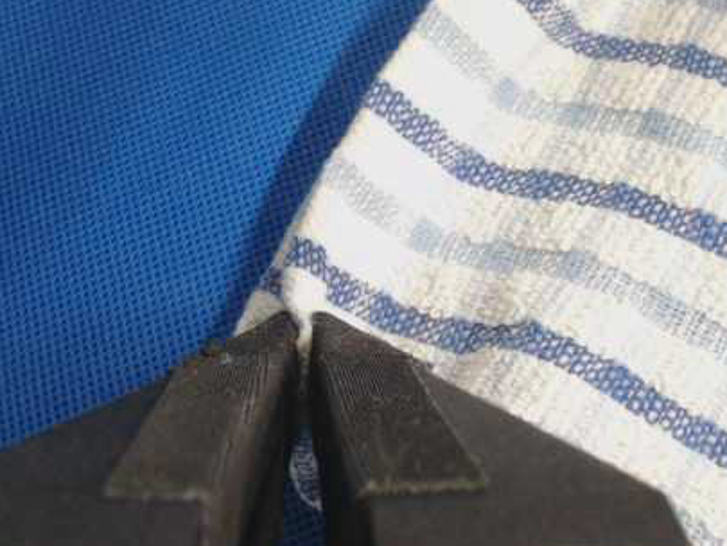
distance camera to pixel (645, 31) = 18 cm
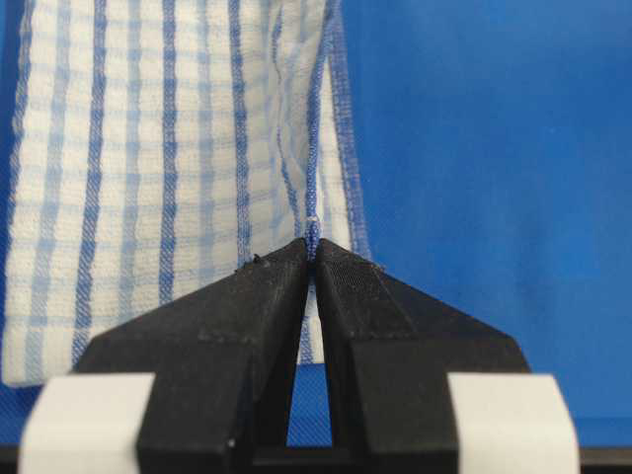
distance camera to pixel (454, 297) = 25 cm
